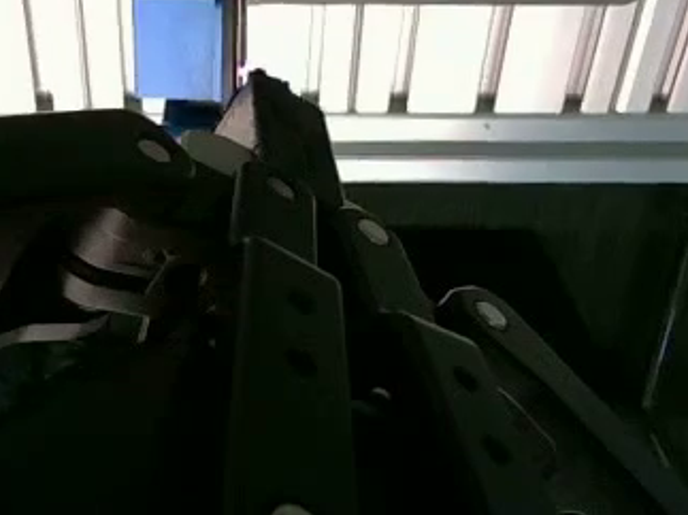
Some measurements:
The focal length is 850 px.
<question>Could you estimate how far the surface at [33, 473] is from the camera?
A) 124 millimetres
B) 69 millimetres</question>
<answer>B) 69 millimetres</answer>
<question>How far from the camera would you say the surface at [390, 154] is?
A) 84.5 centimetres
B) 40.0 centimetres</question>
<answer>B) 40.0 centimetres</answer>
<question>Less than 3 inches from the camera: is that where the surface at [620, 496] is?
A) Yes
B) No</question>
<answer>B) No</answer>
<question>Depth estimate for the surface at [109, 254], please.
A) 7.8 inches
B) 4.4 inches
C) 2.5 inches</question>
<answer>B) 4.4 inches</answer>
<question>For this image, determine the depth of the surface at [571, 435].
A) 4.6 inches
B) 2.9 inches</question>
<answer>A) 4.6 inches</answer>
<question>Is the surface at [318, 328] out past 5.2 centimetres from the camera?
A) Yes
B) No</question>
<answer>A) Yes</answer>
